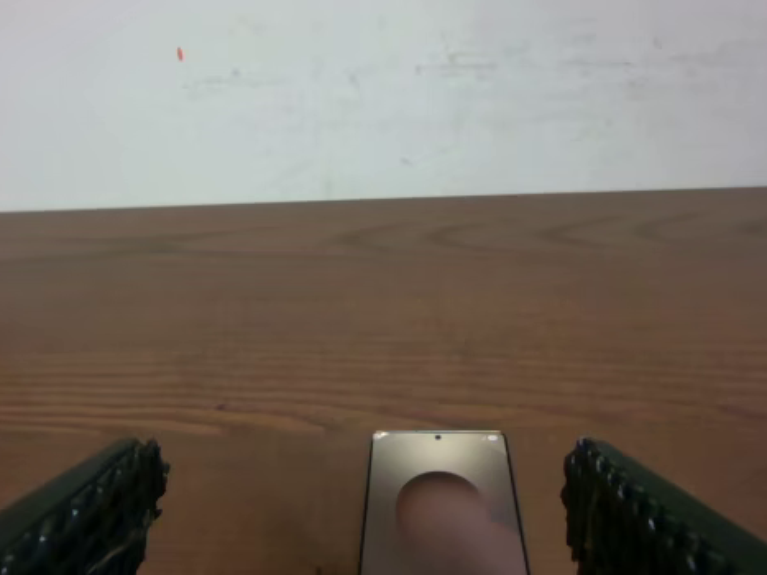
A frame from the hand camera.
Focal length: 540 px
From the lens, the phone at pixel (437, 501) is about 26.6 cm away.
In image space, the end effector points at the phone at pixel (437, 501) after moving down.
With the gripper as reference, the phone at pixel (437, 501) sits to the right.
